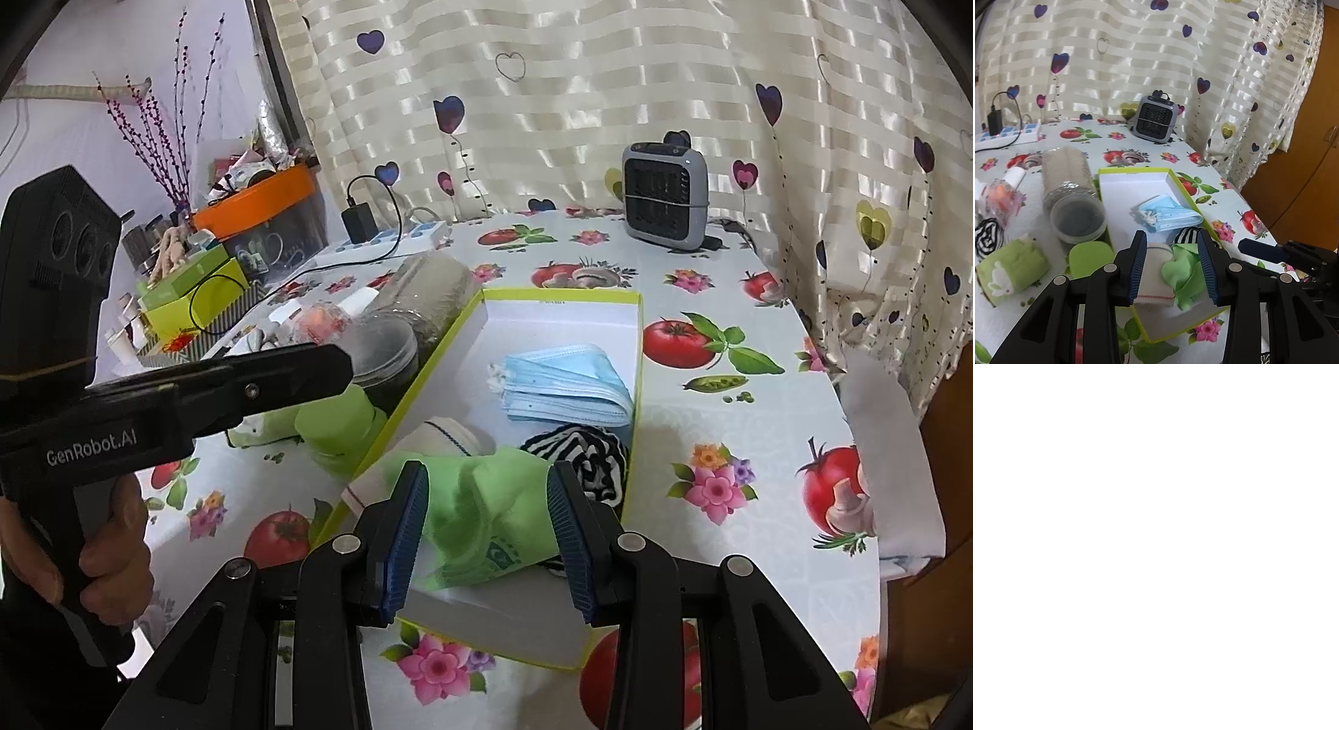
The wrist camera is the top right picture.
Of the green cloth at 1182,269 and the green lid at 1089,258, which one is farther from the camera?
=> green cloth
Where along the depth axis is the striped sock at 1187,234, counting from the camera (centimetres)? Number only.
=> 24.1
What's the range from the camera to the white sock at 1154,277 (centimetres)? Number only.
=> 15.8
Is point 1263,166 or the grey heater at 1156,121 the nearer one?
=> grey heater at 1156,121
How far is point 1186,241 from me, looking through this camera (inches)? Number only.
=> 9.1
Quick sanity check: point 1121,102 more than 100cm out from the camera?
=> No.
